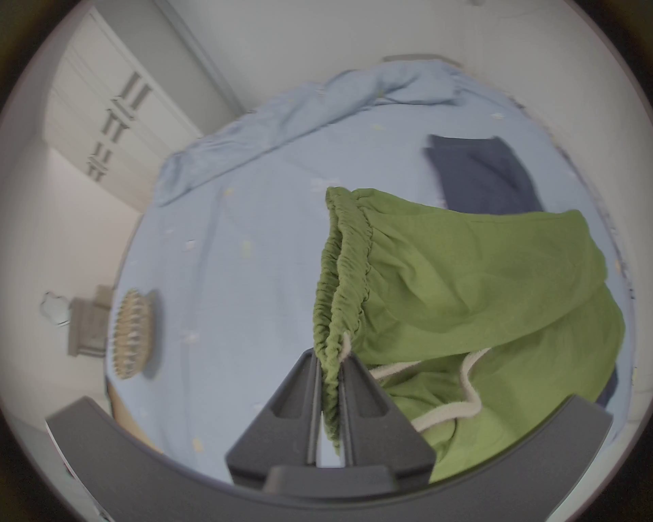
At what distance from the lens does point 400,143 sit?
0.321 m

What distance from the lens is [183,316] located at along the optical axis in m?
0.335

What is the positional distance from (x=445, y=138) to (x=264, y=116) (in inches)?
22.22

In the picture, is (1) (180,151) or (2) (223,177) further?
(1) (180,151)

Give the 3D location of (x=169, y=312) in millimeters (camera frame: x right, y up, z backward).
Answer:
(-415, -135, -361)

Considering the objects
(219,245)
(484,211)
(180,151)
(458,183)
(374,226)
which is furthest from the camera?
(180,151)

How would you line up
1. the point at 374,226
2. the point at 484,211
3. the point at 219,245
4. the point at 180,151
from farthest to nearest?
the point at 180,151 → the point at 219,245 → the point at 484,211 → the point at 374,226

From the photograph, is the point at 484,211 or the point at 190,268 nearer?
the point at 484,211

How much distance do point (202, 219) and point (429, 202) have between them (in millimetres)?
566

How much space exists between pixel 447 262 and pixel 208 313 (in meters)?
0.414

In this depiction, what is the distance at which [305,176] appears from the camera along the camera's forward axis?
0.362 meters

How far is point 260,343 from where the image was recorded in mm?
255

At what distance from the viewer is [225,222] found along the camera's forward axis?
39.7cm

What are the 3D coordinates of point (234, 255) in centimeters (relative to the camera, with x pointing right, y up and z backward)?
(-19.0, 1.1, -34.2)

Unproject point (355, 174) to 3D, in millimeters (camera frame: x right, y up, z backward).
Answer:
(58, 169, -321)

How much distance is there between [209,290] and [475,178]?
55.8cm

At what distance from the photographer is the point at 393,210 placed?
197mm

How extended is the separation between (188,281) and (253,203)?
253 millimetres

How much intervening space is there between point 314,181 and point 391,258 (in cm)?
26.0

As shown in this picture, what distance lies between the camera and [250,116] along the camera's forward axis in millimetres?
615

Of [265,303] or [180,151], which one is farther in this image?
[180,151]

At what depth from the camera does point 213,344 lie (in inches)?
11.11

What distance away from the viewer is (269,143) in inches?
17.76
